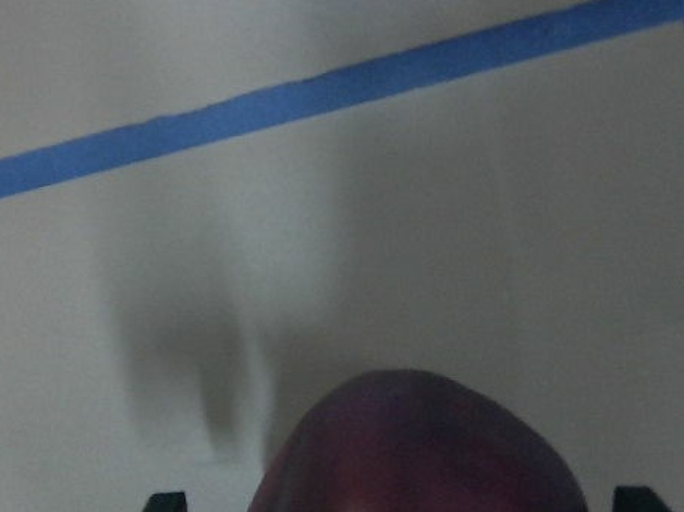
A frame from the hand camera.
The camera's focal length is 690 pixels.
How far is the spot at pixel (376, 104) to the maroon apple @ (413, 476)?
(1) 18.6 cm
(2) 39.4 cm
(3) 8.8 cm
(3) 8.8 cm

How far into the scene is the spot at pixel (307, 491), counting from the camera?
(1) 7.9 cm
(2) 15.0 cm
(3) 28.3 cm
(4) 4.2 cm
(2) 15.0 cm

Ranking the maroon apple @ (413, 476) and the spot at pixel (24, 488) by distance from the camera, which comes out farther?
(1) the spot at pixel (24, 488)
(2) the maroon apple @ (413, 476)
(1) the spot at pixel (24, 488)

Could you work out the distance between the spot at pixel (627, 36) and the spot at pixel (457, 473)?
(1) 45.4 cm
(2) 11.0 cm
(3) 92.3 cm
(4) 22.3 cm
(2) 11.0 cm

